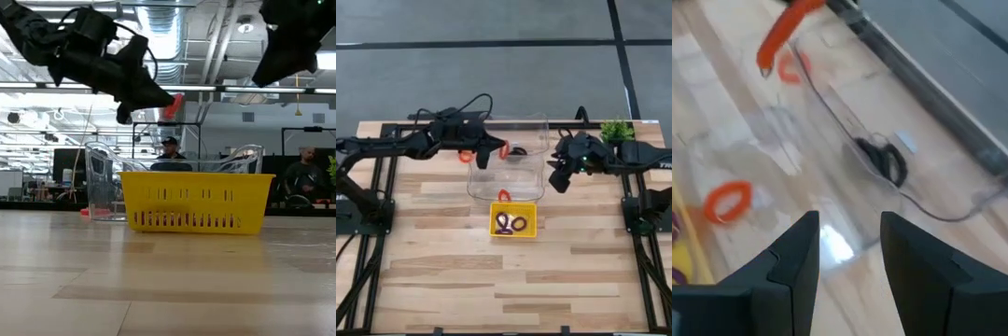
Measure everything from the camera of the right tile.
At what distance from the camera does the black keychain at pixel 884,161 appear?
A. 0.361 meters B. 0.240 meters
Answer:
A
How much left-right adjustment before the fingers are lined up with the black keychain at pixel 884,161?
A. right: 0.063 meters B. left: 0.063 meters
Answer:
A
